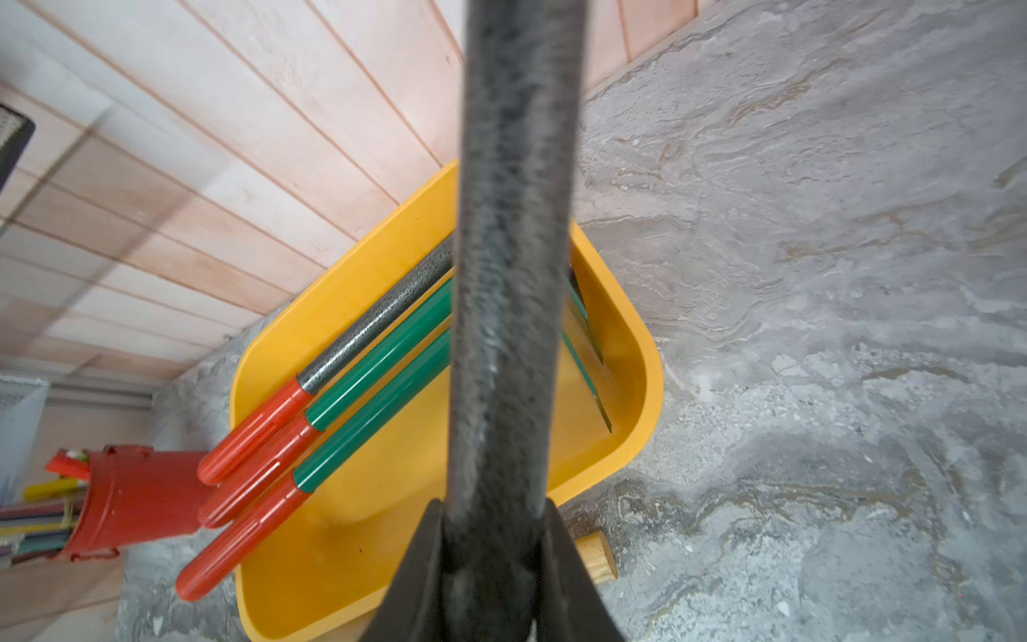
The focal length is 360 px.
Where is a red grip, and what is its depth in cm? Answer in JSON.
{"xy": [286, 402], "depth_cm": 30.3}
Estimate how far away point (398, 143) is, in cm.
37.9
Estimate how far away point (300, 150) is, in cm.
36.4
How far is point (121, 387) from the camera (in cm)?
57.0
